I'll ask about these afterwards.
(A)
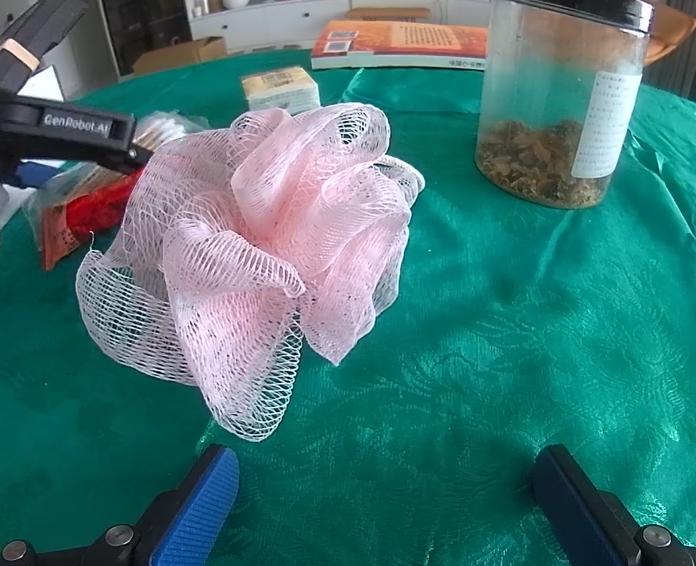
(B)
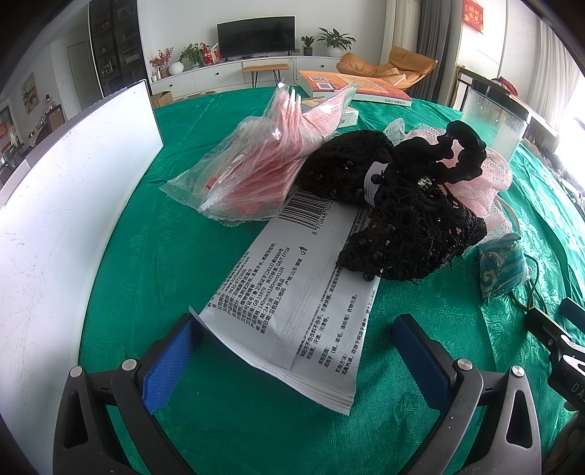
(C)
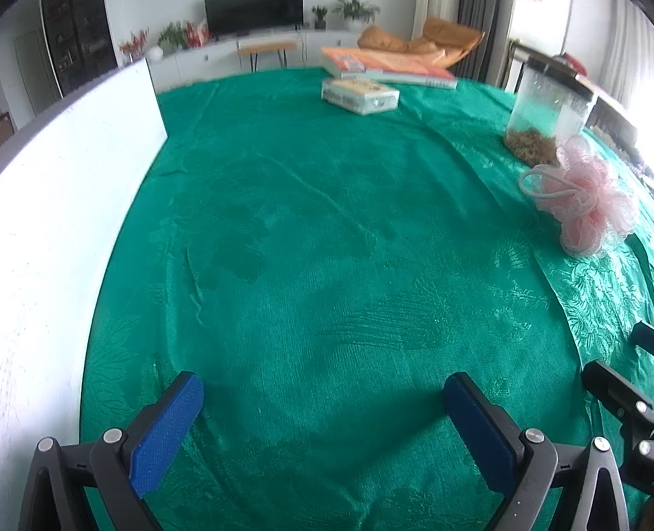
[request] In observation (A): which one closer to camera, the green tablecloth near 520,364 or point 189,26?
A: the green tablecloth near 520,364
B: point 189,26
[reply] A
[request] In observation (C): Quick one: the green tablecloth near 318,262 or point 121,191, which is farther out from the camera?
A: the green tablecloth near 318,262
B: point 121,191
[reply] B
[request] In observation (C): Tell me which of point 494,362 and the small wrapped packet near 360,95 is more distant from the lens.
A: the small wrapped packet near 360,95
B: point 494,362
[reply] A
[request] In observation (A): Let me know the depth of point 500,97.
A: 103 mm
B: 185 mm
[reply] B
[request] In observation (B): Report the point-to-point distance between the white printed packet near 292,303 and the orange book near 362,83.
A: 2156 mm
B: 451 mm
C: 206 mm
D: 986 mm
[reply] B
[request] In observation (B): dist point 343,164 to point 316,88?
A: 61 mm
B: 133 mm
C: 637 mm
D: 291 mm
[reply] D
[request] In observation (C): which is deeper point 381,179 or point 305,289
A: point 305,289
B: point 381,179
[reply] B
